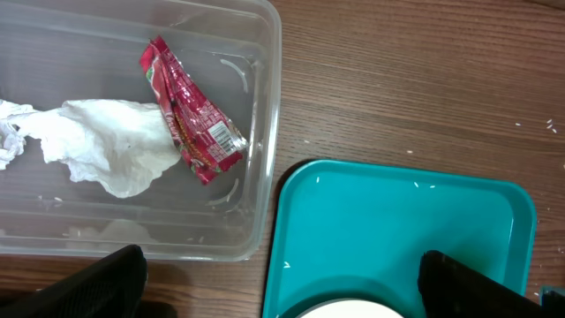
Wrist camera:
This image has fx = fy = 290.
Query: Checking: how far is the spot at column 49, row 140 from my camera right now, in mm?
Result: Looks like 238 millimeters.
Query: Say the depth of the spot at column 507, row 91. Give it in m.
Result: About 0.337 meters.
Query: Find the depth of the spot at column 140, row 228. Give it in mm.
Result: It's about 291 millimeters away.
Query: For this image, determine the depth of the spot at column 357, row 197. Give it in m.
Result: Its depth is about 0.317 meters.
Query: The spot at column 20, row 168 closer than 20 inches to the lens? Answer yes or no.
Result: yes
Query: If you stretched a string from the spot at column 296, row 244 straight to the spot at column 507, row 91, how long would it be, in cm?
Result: It comes to 30.7 centimeters.
